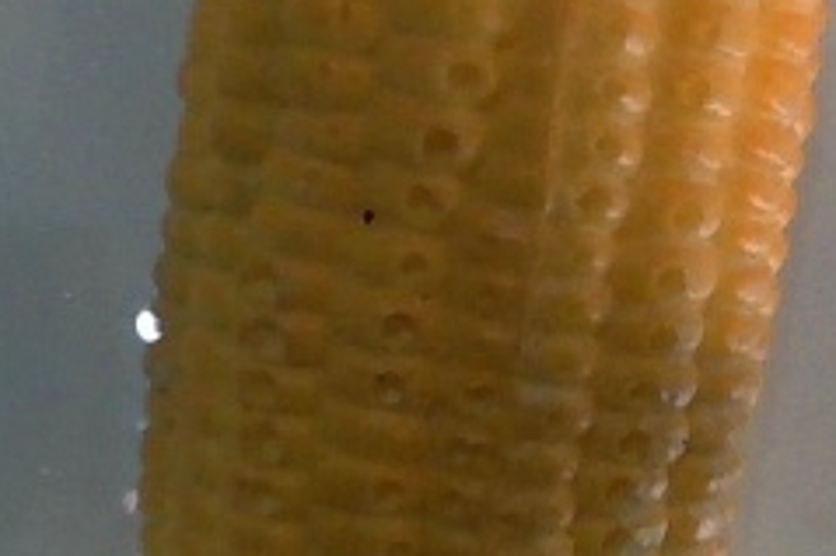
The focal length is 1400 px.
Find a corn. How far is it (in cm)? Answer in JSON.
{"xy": [498, 201], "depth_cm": 9.1}
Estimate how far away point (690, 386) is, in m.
0.097
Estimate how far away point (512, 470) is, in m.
0.093
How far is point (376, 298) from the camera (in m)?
0.093
